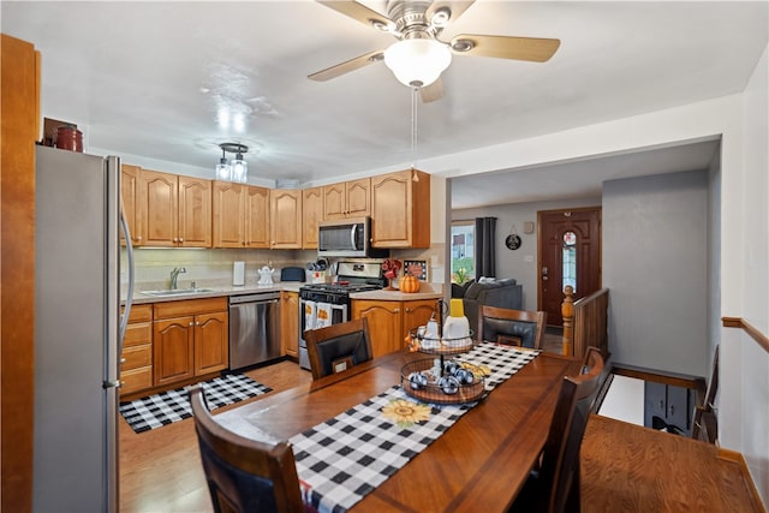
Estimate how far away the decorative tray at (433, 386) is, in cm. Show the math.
Endpoints: (400, 378), (485, 385)
Actual size ≈ 32.5 cm
Apparent size = √((485 - 400)² + (385 - 378)²) = 85 px
Focal length ≈ 350 px
Depth = focal length × actual size / apparent size = 350 × 32.5 / 85 = 133.8 cm
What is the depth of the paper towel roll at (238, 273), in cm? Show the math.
Endpoints: (239, 260), (238, 286)
Actual size ≈ 31.6 cm
Apparent size = √((239 - 238)² + (286 - 260)²) = 26 px
Depth = focal length × actual size / apparent size = 350 × 31.6 / 26 = 425.4 cm
